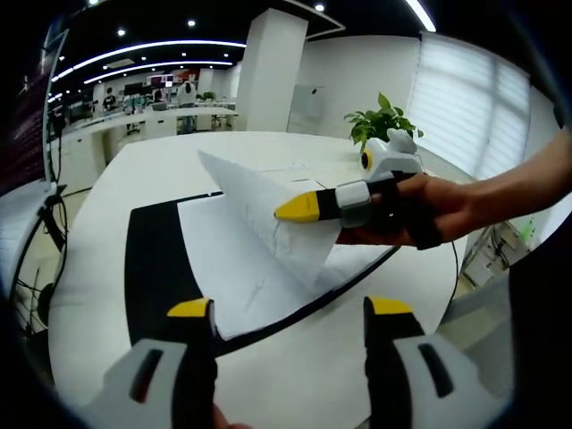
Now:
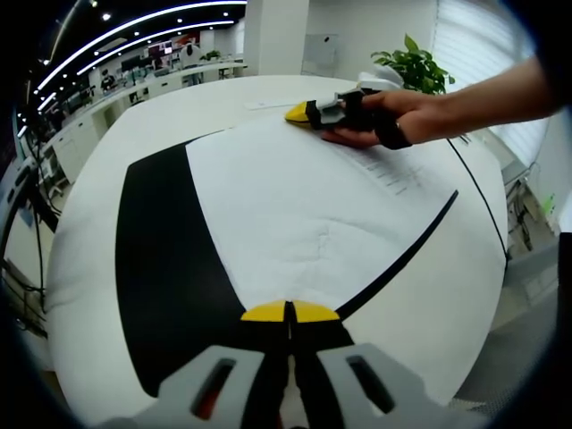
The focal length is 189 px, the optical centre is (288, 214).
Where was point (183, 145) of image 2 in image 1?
[175, 203]
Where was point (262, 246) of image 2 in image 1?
[224, 287]
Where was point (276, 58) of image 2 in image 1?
[265, 109]
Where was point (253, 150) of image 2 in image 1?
[226, 217]
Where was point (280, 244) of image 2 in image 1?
[235, 286]
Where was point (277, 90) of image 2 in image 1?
[256, 153]
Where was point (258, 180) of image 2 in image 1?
[227, 242]
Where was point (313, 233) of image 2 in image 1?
[258, 282]
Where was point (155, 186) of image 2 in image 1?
[153, 235]
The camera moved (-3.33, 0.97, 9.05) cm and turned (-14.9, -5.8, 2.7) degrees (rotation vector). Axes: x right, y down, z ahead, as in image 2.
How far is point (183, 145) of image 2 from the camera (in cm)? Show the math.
Same point in image 1: (175, 203)
Lens distortion: too large to triangulate
Depth by eye: about 25.9 cm
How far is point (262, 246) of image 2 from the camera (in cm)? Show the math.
Same point in image 1: (224, 287)
Lens distortion: too large to triangulate
Depth by eye: about 15.0 cm
